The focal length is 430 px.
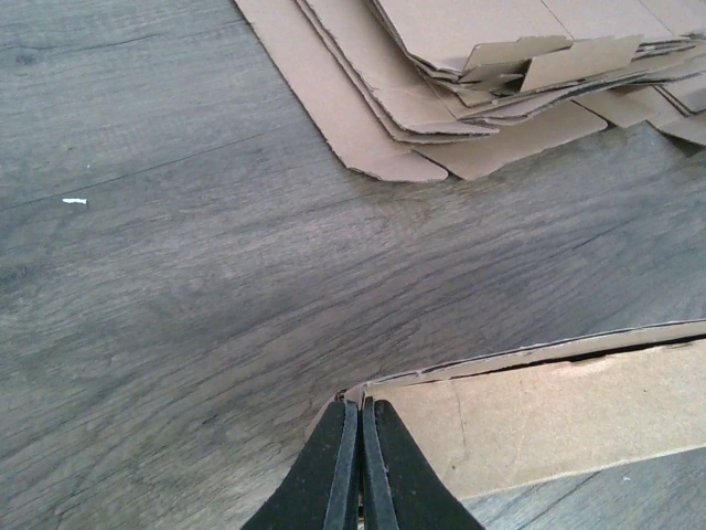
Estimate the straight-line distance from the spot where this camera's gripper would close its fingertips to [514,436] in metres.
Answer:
0.045

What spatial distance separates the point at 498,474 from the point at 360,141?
0.883ft

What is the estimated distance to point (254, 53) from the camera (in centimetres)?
36.7

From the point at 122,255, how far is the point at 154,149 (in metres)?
0.086

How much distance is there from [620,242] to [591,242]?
25 mm

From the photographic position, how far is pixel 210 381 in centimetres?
23.4

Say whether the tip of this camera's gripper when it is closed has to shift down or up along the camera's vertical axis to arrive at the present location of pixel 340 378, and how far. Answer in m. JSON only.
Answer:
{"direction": "down", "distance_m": 0.028}

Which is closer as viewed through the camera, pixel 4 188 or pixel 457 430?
pixel 457 430

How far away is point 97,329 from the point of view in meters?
0.238

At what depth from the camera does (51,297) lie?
0.795ft

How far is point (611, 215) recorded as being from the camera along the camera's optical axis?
342 millimetres

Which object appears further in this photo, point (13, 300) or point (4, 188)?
point (4, 188)

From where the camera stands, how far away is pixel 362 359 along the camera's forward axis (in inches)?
10.00

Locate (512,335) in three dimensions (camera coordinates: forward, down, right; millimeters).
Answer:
(277, 43, 100)

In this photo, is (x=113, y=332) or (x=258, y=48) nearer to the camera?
(x=113, y=332)

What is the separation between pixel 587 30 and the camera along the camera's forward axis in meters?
0.430

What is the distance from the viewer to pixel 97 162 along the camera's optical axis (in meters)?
0.290

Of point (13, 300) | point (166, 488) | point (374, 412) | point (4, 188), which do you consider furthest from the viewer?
point (4, 188)

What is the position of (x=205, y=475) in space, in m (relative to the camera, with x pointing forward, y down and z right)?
(0.213, 0.102, -0.075)

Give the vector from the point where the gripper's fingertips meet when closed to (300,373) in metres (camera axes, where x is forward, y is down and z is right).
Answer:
(0.149, 0.024, -0.033)

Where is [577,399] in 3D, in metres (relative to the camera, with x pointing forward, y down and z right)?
(0.119, 0.036, 0.061)

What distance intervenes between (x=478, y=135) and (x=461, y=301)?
0.401 ft

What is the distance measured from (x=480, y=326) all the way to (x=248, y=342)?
0.473ft

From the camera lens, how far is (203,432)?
222mm

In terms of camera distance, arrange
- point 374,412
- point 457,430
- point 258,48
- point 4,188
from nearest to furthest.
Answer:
point 374,412, point 457,430, point 4,188, point 258,48

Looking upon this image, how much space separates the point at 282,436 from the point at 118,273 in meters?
0.137

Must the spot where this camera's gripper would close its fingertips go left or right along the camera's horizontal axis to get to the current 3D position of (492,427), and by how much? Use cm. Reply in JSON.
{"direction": "right", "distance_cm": 3.5}
